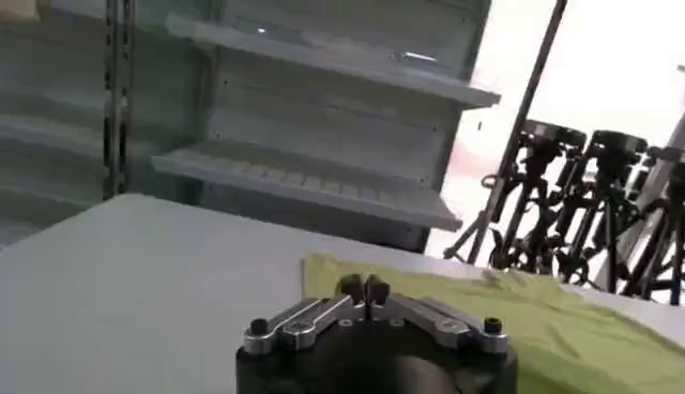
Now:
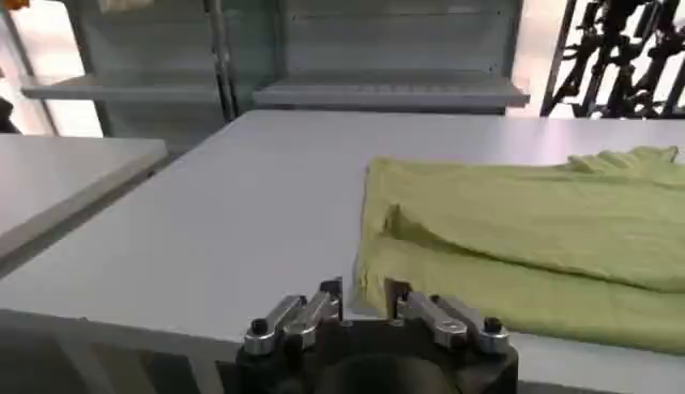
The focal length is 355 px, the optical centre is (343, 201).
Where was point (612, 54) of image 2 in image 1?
[533, 193]
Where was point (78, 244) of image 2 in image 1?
out of view
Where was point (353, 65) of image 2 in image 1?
[282, 146]
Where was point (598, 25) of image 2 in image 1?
[522, 164]
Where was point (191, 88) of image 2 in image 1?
[69, 131]
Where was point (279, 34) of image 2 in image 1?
[204, 95]
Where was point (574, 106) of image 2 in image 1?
[494, 233]
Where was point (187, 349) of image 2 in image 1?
out of view
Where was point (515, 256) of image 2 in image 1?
out of view
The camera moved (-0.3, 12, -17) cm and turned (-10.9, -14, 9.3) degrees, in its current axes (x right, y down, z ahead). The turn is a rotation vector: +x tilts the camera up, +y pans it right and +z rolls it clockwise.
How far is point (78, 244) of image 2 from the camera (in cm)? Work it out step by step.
Same point in image 1: out of view, so can't triangulate
Estimated depth ≈ 36.0 cm
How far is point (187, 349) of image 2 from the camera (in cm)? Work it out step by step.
Same point in image 1: out of view, so can't triangulate
Estimated depth ≈ 26.8 cm
